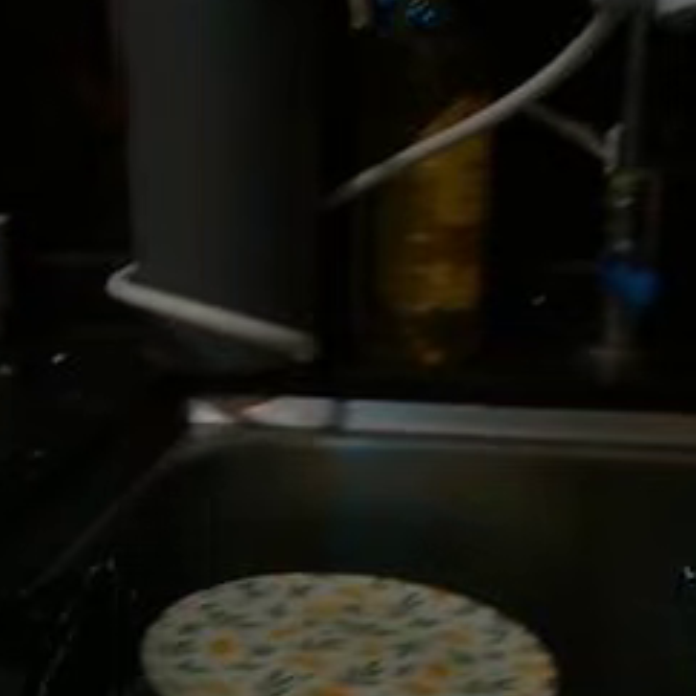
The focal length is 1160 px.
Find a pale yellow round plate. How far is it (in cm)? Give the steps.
Location: (381, 665)
Edges: (145, 643), (555, 680)
Span in pixels = sqrt((555 - 145)^2 + (680 - 643)^2) = 412 px
True span ≈ 19.4 cm
Distance from the camera = focal length * true span / span in pixels = 1160 * 19.4 / 412 = 54.6 cm
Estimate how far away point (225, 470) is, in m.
0.666
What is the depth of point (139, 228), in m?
0.690
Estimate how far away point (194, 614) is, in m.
0.584
